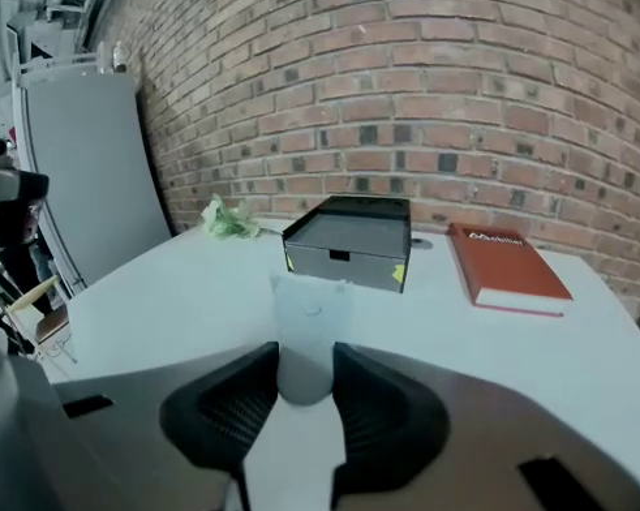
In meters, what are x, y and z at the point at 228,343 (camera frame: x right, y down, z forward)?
(-0.117, 0.115, 0.230)

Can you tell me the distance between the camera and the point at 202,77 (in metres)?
0.46

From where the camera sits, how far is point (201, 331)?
0.25 metres

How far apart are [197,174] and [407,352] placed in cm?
88.5

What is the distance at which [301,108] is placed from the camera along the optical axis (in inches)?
16.86

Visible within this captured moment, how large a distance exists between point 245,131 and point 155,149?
647 mm

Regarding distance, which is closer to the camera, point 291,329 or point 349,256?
point 291,329

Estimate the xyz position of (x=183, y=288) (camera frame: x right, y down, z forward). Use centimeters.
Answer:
(-26.6, 6.7, 33.5)

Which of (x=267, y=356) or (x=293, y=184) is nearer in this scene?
(x=267, y=356)

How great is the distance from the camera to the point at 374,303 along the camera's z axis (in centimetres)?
27.7

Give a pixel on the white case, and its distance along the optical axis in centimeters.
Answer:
(306, 335), 10.9 centimeters

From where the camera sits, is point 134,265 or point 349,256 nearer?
point 349,256

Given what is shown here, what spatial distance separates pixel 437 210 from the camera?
1.403ft

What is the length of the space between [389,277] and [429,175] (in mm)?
283

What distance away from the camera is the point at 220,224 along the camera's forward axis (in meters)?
0.48

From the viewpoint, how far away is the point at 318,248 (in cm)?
30.8

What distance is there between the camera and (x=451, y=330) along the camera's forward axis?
8.58 inches

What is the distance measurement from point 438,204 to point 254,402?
499 millimetres
